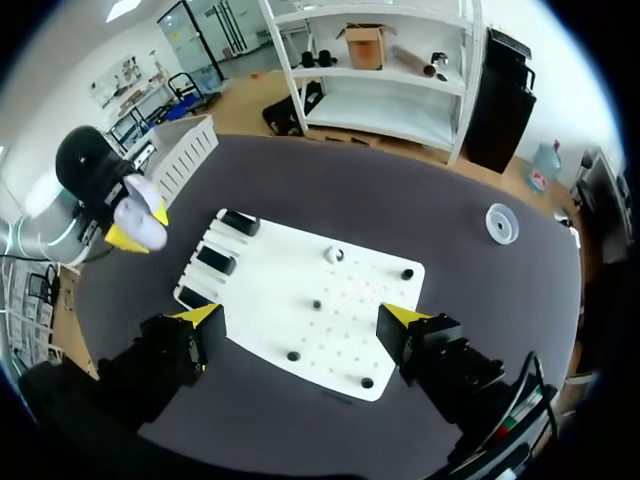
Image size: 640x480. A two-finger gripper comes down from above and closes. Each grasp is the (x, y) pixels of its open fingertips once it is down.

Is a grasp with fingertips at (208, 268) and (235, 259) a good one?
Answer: No

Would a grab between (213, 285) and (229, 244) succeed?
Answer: Yes

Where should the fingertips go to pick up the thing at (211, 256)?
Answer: [[214, 278], [229, 250]]

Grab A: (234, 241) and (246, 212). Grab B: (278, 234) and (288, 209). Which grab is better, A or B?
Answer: A

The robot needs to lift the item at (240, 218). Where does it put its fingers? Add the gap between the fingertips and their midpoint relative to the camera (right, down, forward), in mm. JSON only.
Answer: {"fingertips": [[235, 240], [250, 214]], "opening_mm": 43, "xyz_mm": [-87, -8, 277]}

